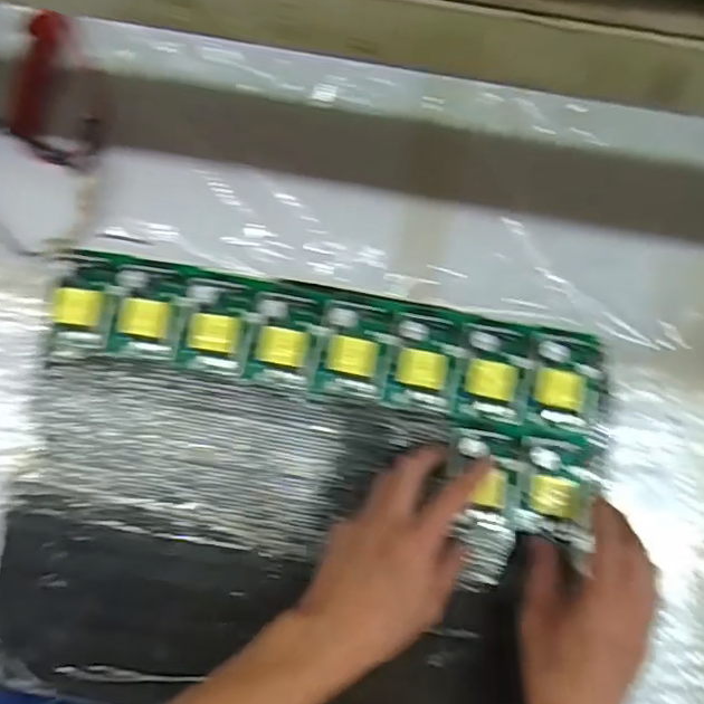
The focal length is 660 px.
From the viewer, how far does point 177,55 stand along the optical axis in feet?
2.141

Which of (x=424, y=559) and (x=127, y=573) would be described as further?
(x=127, y=573)

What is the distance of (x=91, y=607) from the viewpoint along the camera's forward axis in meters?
0.530

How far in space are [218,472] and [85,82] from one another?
396 mm

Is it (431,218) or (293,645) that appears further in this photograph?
(431,218)

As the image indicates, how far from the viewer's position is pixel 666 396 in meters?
0.600

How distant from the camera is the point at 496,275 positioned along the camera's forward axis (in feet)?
1.988

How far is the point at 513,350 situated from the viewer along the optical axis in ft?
1.790

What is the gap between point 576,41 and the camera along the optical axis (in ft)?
0.677

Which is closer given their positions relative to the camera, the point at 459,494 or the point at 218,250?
the point at 459,494

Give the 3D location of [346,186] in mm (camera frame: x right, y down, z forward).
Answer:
(-5, -156, 625)

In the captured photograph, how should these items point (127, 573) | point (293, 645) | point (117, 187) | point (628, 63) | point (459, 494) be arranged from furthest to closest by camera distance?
point (117, 187)
point (127, 573)
point (459, 494)
point (293, 645)
point (628, 63)

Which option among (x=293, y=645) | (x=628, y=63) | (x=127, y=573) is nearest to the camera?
(x=628, y=63)

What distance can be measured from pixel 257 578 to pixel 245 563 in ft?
0.050

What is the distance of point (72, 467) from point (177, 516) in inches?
3.87

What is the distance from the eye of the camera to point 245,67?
0.650m

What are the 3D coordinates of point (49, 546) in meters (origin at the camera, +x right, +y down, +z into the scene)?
(-0.242, 0.156, 0.532)

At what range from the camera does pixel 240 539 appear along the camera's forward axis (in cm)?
54.0

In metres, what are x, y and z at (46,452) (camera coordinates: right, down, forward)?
(-0.254, 0.083, 0.551)

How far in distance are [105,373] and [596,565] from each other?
408mm

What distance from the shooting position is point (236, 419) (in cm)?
55.2

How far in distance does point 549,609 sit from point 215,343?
320mm

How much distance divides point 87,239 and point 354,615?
41.4 centimetres
